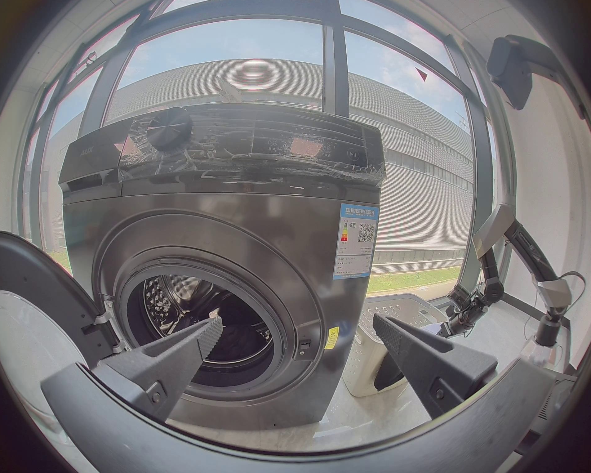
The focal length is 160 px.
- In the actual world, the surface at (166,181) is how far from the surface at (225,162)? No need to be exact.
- 12 cm
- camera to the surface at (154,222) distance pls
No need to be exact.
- 25 cm
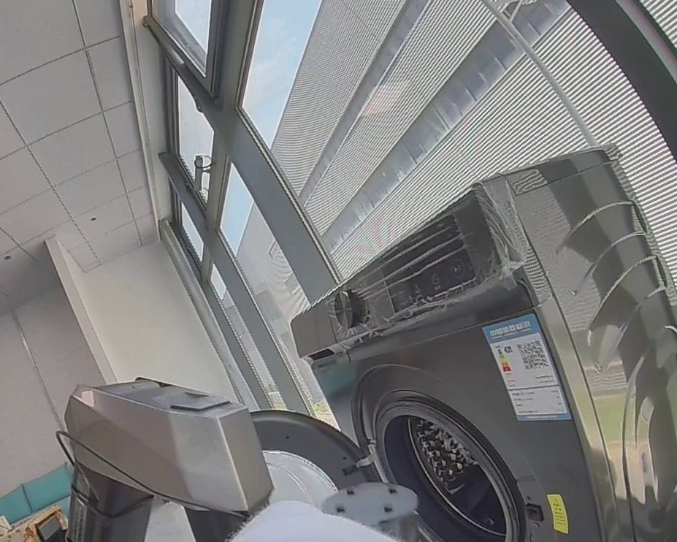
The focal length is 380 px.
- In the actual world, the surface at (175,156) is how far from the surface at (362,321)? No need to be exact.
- 351 cm
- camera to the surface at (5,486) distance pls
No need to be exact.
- 309 cm
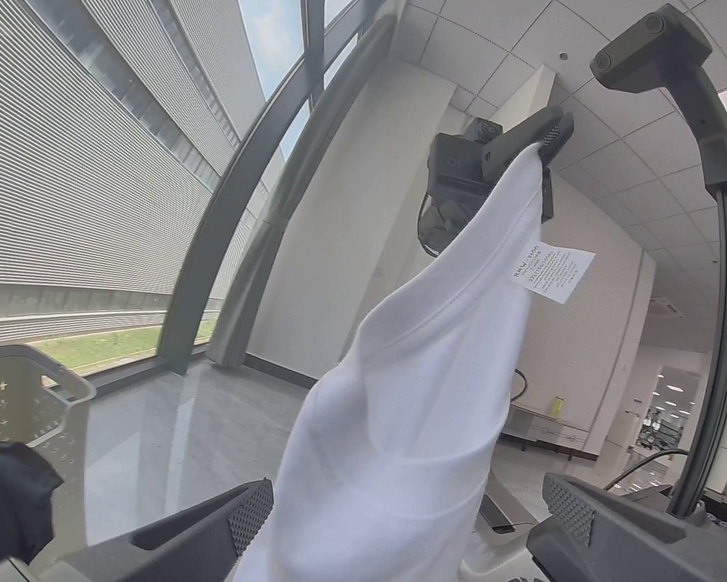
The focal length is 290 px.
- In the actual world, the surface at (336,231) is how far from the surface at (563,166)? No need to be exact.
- 239 cm
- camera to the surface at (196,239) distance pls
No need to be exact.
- 130 cm
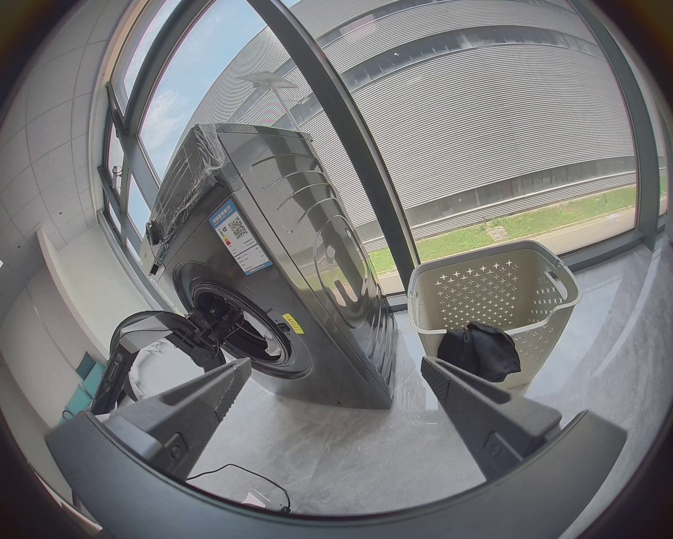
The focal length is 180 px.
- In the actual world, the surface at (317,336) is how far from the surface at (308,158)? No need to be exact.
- 42 cm
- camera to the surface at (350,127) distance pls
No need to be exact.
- 46 cm
